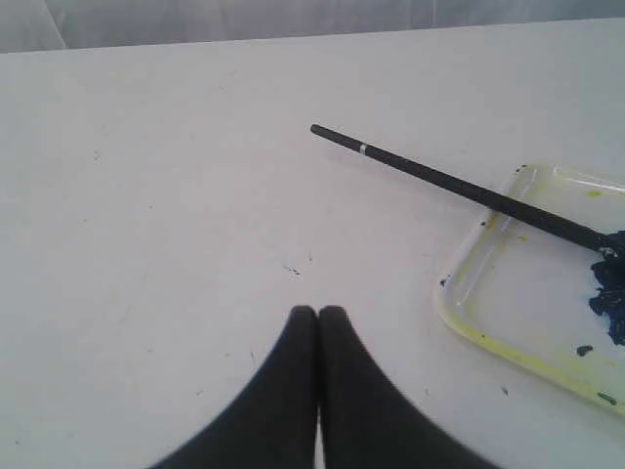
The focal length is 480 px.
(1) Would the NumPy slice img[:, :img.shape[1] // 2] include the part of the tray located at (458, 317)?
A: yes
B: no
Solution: B: no
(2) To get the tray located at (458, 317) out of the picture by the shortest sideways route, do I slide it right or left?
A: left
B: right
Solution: B: right
